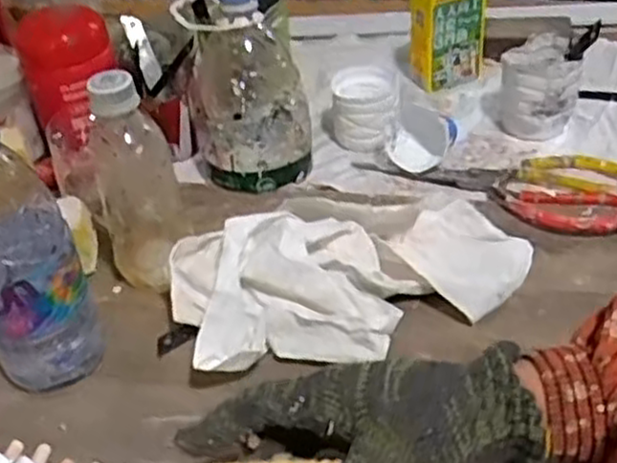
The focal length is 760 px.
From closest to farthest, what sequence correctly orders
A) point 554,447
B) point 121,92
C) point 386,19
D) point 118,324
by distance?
1. point 554,447
2. point 121,92
3. point 118,324
4. point 386,19

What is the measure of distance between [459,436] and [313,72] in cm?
57.2

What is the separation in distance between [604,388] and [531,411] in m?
0.036

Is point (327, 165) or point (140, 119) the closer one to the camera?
point (140, 119)

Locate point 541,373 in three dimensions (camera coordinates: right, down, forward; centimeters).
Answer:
(10.5, 6.4, 34.5)

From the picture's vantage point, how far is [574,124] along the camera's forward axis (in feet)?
2.315

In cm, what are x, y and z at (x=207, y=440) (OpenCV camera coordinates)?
(-4.8, 10.0, 36.2)

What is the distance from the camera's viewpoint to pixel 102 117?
48.3 centimetres

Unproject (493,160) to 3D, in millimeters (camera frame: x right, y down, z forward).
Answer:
(167, -64, 695)

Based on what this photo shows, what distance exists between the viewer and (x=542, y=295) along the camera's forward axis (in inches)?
21.43

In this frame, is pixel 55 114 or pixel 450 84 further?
pixel 450 84

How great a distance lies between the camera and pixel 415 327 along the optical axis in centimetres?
52.7

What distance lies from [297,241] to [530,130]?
0.291 meters

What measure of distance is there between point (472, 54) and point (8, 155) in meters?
0.502

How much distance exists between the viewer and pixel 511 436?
0.334 meters

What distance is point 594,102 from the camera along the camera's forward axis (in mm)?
741

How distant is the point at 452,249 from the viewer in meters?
0.568

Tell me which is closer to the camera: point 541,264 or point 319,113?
point 541,264

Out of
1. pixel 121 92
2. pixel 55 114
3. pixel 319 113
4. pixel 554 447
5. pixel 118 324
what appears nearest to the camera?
pixel 554 447

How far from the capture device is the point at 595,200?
61.3cm

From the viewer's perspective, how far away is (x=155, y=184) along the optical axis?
1.680 feet

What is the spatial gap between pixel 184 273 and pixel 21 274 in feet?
0.407

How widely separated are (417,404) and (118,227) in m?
0.282
